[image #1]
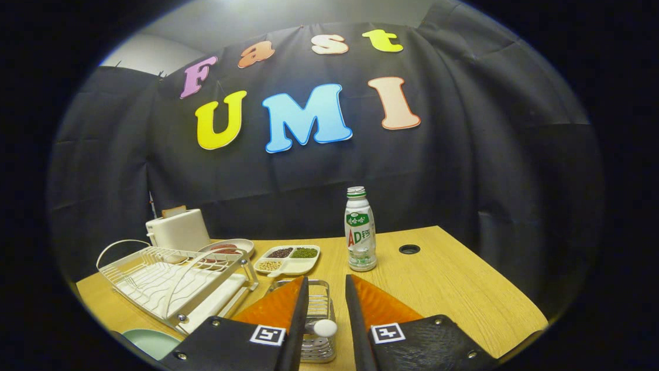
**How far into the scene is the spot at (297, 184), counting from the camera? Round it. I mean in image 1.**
72 centimeters

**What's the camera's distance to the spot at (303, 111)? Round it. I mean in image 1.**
71 centimeters

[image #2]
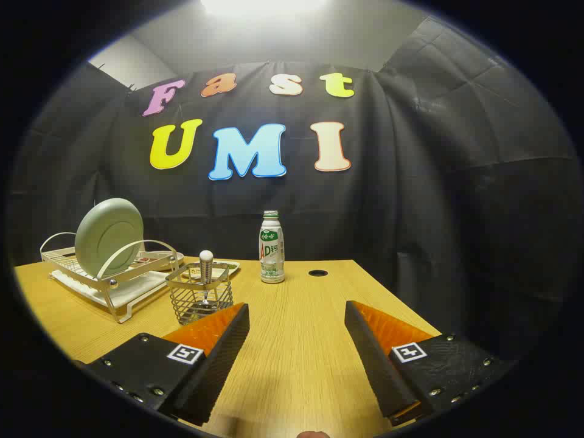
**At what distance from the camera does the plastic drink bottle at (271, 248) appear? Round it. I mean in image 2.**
46 centimeters

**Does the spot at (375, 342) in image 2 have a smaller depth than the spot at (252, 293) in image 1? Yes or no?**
yes

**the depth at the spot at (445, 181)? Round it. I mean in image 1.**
66 centimeters

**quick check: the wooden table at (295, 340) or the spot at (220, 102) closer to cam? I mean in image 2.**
the wooden table at (295, 340)

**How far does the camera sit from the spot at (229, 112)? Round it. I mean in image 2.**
82 centimeters

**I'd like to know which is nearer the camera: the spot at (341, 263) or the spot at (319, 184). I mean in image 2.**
the spot at (341, 263)

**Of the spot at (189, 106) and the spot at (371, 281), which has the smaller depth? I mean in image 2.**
the spot at (371, 281)

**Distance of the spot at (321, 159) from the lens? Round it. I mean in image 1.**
71 centimeters

